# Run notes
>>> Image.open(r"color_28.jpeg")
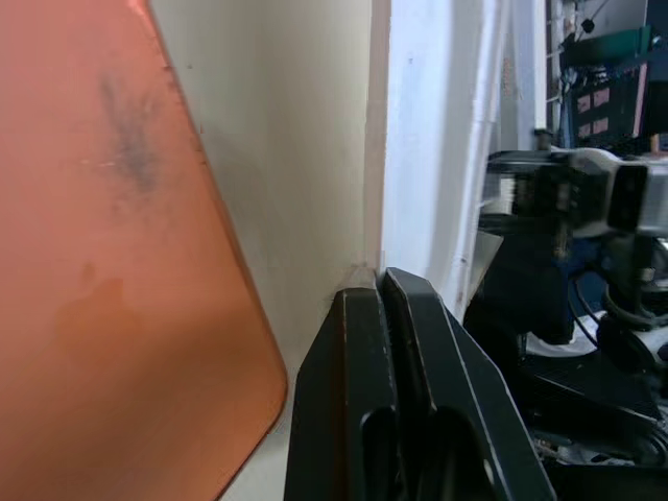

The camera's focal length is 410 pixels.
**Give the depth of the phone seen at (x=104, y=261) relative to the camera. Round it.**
Depth: 9 cm.

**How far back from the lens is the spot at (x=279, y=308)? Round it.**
About 15 cm from the camera.

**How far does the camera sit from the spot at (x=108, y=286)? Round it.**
9 cm.

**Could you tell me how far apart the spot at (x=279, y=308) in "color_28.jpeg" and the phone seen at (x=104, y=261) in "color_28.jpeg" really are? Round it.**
Best guess: 7 cm.

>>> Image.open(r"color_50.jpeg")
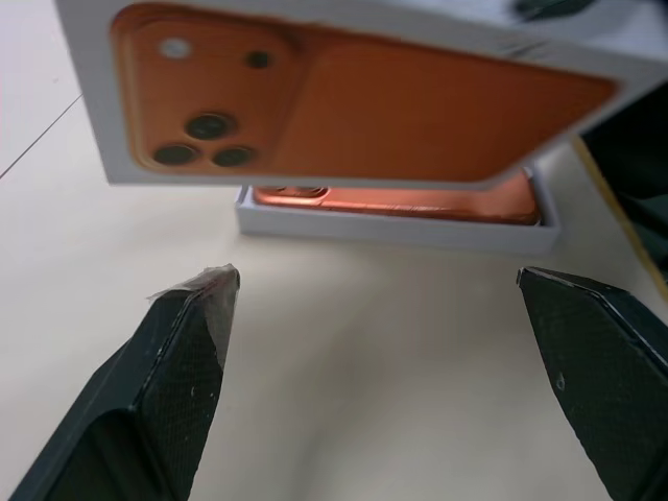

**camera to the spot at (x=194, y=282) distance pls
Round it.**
8 cm.

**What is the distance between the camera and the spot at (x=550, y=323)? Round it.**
About 9 cm.

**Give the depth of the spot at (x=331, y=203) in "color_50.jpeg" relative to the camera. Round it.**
Around 21 cm.

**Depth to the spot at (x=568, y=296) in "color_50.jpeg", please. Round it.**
It's about 8 cm away.

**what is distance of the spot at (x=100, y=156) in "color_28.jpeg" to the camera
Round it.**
Close to 9 cm.

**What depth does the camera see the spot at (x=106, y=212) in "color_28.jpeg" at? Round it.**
The camera is 9 cm from the spot at (x=106, y=212) in "color_28.jpeg".

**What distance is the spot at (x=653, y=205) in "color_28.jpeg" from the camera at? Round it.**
Maybe 25 cm.

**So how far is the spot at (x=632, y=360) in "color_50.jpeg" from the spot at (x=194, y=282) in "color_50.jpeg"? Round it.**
8 cm or so.

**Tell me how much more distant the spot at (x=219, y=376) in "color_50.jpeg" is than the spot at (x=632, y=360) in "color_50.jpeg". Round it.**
Looks like 2 cm.

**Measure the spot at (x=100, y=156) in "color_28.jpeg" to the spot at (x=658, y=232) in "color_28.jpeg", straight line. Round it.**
31 cm

